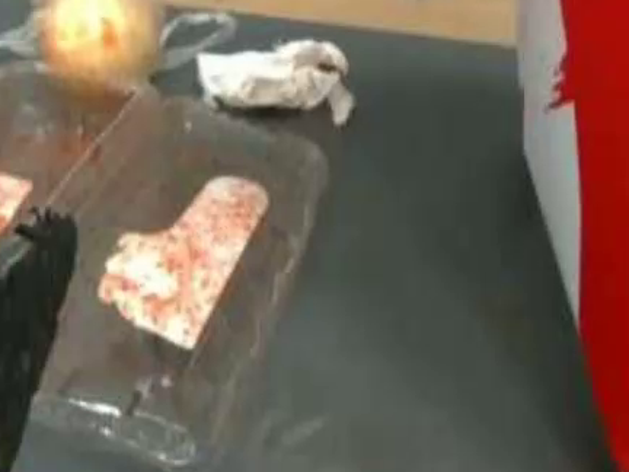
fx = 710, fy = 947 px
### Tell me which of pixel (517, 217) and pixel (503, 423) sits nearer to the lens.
pixel (503, 423)

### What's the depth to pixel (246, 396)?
29.8 cm

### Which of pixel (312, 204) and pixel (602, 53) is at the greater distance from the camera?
pixel (312, 204)

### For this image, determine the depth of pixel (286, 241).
37.3 cm

